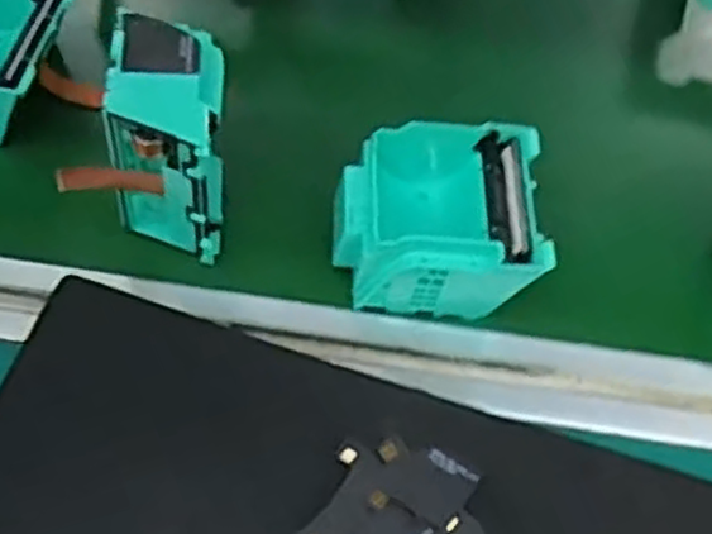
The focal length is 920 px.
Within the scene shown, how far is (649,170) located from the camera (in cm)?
45.0

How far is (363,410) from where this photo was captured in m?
0.334

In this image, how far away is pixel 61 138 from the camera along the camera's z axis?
0.410 m

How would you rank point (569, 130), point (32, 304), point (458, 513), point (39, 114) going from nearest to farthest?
point (458, 513) → point (32, 304) → point (39, 114) → point (569, 130)

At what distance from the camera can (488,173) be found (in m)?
0.393

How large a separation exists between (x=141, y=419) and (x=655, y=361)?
0.207 m

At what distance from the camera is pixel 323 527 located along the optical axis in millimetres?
304

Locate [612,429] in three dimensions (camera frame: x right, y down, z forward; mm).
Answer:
(99, 63, 356)

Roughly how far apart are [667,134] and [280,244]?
20.4 cm

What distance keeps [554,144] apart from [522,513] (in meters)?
0.199

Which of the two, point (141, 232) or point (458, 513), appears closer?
point (458, 513)

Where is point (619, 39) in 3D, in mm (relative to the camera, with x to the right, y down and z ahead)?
(137, -118, 497)

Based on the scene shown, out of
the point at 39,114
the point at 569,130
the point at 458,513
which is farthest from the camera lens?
the point at 569,130

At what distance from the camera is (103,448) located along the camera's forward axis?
0.318 metres

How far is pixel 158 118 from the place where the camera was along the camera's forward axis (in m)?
0.333

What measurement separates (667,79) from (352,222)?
21.1 centimetres

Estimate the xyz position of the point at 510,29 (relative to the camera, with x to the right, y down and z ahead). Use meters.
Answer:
(0.080, -0.123, 0.494)

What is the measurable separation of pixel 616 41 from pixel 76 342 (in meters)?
0.322

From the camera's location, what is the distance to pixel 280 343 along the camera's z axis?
35.2cm

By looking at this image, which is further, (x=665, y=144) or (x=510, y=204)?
(x=665, y=144)

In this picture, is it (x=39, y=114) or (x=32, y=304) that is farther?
(x=39, y=114)

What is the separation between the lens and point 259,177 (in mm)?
414

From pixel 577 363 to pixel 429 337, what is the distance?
0.060 m
